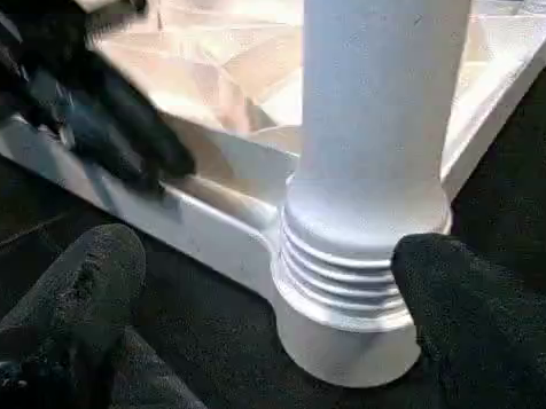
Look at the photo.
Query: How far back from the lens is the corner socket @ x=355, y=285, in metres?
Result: 0.145 m
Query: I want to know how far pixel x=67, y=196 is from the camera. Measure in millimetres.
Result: 280 mm
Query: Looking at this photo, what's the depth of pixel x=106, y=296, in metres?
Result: 0.077 m
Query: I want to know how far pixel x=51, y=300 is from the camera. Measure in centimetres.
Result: 6.9 cm
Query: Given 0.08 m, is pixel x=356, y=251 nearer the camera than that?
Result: no
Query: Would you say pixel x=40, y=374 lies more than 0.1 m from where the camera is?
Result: no
